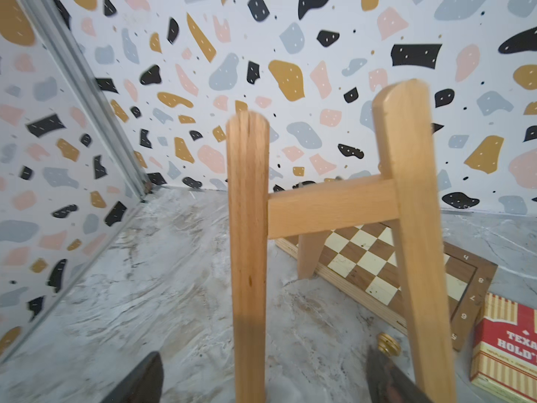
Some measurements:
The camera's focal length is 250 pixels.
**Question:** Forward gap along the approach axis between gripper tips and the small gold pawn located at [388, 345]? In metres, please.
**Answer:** 0.111 m.

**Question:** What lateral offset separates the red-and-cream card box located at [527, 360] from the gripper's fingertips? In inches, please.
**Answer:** Right: 9.2 in.

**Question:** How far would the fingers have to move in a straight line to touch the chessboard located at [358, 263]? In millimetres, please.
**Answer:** 239 mm.

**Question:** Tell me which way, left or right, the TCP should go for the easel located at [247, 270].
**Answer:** Left.

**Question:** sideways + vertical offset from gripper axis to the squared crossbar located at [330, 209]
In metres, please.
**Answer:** Right: 0.029 m, up: 0.041 m.

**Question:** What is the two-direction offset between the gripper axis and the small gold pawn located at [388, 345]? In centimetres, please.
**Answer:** Right: 12.2 cm, down: 12.6 cm.

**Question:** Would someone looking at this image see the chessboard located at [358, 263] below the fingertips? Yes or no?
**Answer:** No.

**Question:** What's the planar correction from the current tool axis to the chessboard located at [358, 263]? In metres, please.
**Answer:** Right: 0.112 m, down: 0.090 m.

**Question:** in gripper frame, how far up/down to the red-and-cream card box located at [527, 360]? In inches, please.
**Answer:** Down: 4.5 in.

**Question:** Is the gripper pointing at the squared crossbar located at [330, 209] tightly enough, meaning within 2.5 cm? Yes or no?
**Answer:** No.

